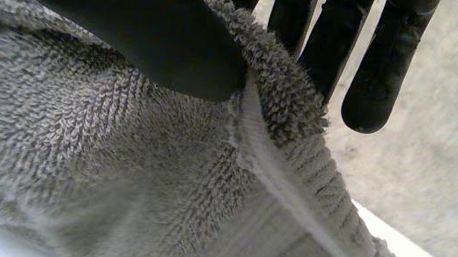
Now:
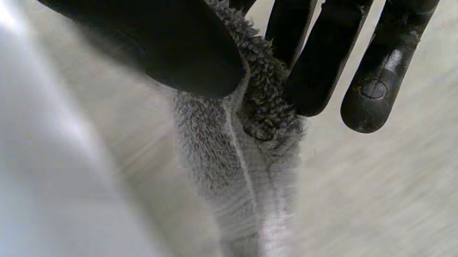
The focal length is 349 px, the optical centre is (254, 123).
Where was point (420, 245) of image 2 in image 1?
out of view
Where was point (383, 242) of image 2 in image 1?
out of view
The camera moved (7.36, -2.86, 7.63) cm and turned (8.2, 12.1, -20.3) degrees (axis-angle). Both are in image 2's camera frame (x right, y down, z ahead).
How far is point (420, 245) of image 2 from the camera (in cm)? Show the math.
Same point in image 1: out of view, so can't triangulate
Estimated depth ≈ 47.1 cm
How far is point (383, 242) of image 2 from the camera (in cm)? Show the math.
Same point in image 1: out of view, so can't triangulate
Estimated depth ≈ 48.5 cm
